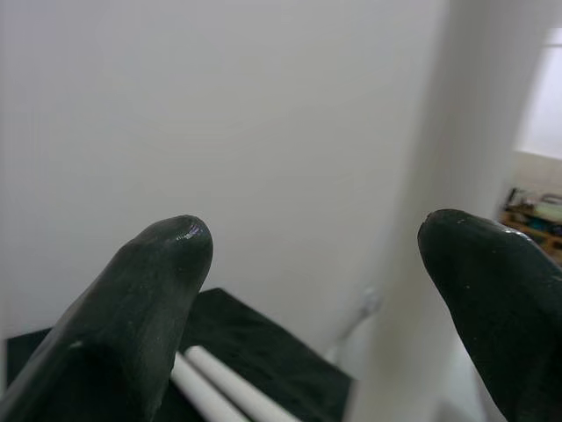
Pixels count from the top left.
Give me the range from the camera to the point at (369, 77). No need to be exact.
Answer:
78 cm
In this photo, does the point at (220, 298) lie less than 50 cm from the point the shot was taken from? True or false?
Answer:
false
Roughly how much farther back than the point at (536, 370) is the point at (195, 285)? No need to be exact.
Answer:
3 cm
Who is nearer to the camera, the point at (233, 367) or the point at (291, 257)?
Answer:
the point at (233, 367)
